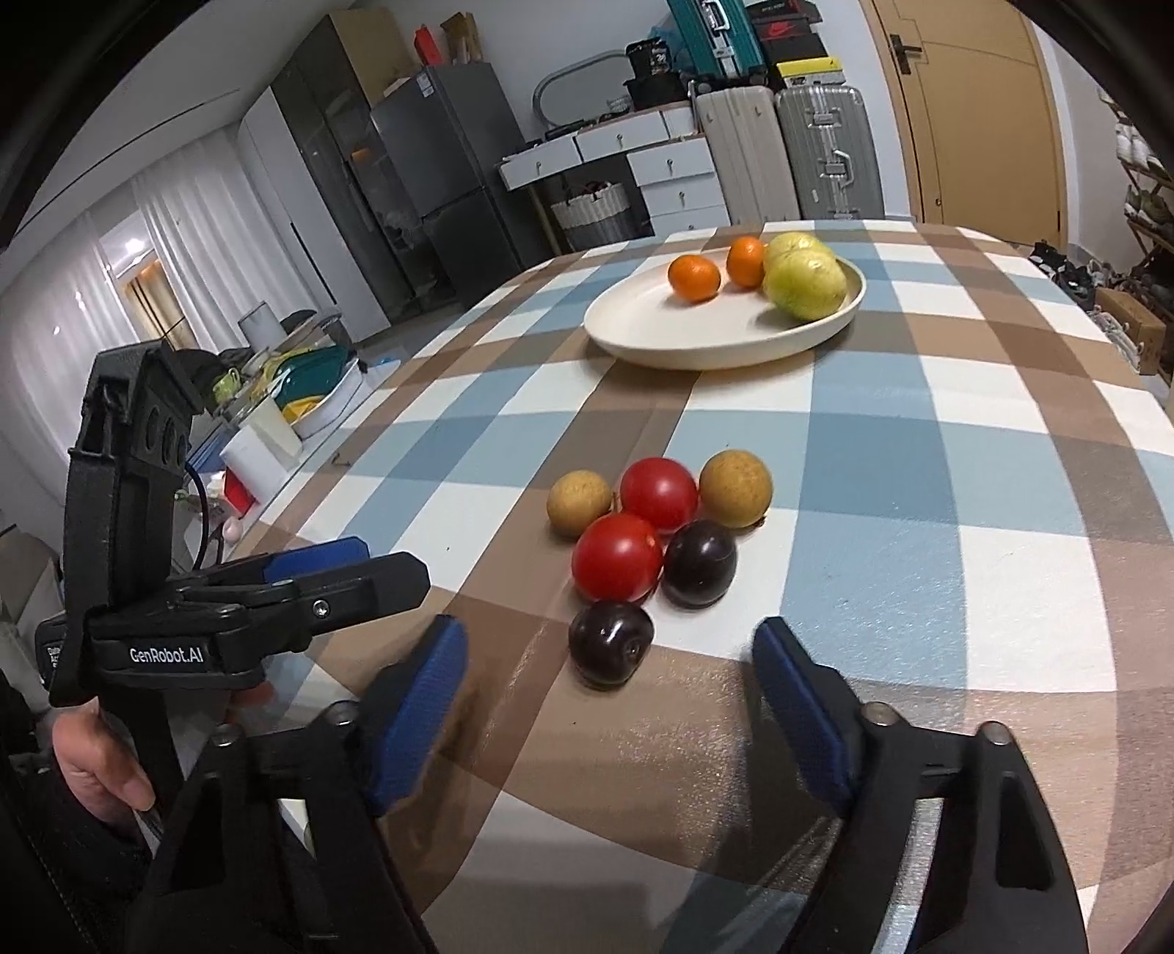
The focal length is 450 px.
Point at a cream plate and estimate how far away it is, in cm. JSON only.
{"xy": [637, 319], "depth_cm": 35.8}
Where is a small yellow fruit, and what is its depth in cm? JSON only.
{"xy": [735, 485], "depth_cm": 17.2}
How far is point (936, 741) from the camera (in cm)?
6.2
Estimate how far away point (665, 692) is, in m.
0.147
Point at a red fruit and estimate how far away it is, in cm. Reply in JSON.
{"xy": [617, 555], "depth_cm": 16.1}
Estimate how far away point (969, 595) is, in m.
0.127
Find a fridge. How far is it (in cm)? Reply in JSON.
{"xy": [483, 216], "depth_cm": 210.2}
